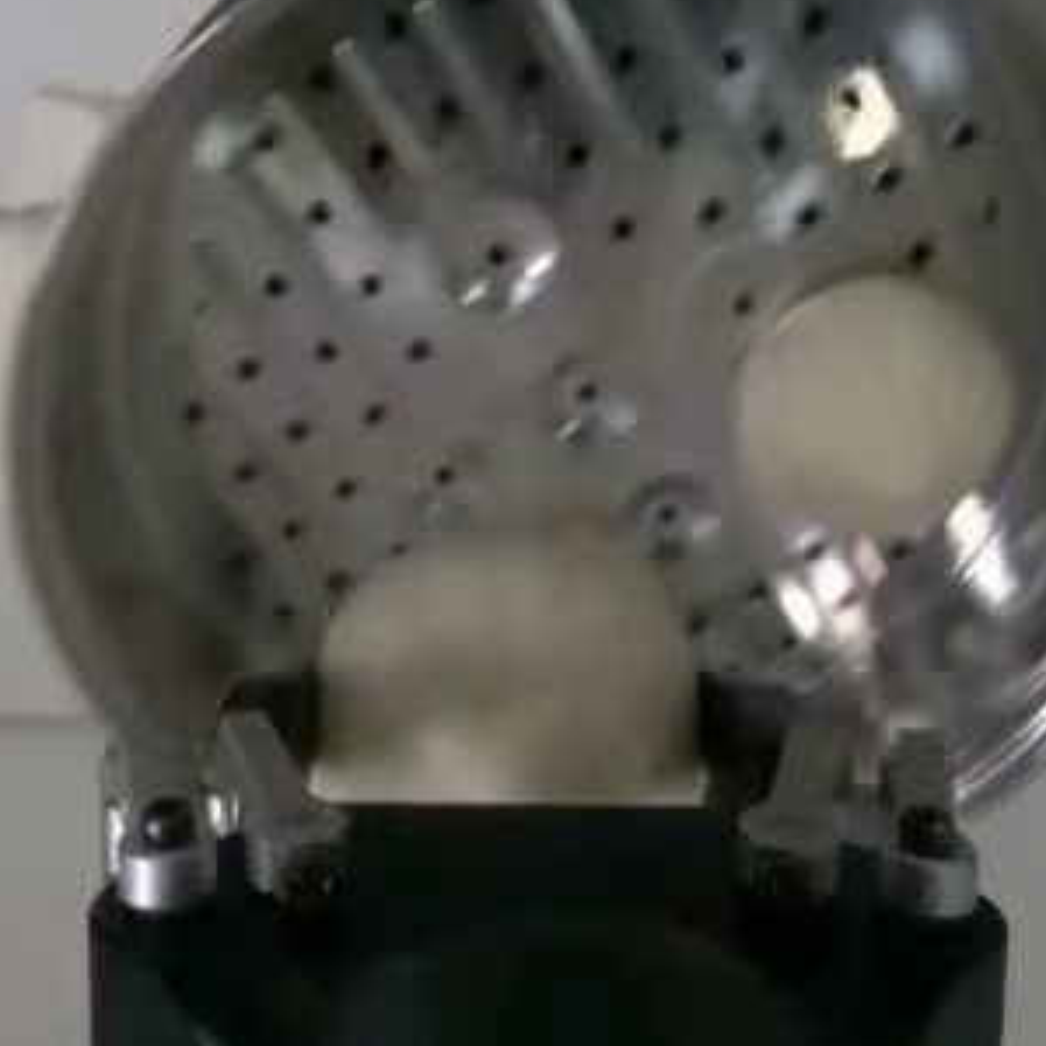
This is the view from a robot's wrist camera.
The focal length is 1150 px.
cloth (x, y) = not in view
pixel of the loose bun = (872, 400)
